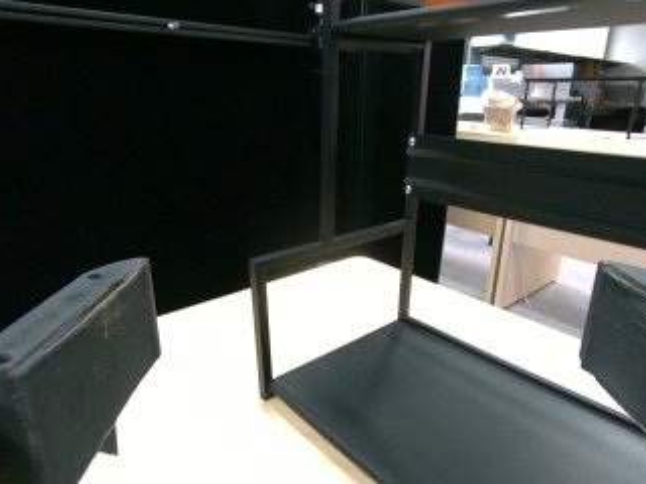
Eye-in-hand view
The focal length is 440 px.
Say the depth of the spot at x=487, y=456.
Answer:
31.6 centimeters.
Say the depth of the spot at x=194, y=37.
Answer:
120.2 centimeters.
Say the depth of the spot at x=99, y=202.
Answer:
117.8 centimeters.
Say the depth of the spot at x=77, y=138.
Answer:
110.0 centimeters.
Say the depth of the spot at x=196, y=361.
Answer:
43.2 centimeters.
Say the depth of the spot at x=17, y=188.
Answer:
105.0 centimeters.
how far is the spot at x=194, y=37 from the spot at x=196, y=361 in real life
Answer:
105.3 centimeters.
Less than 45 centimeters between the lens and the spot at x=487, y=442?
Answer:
Yes.
